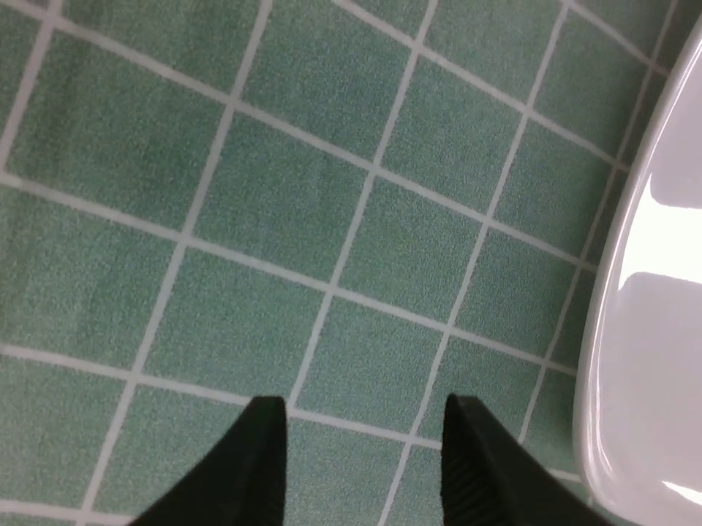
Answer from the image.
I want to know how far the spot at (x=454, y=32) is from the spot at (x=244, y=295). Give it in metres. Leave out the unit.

0.108

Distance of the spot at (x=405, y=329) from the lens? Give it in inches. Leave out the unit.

8.7

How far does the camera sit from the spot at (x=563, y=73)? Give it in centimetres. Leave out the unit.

23.8

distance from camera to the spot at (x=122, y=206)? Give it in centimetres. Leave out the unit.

17.2

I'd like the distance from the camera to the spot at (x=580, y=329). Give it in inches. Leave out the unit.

10.3

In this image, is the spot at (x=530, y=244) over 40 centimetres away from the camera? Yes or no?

No.

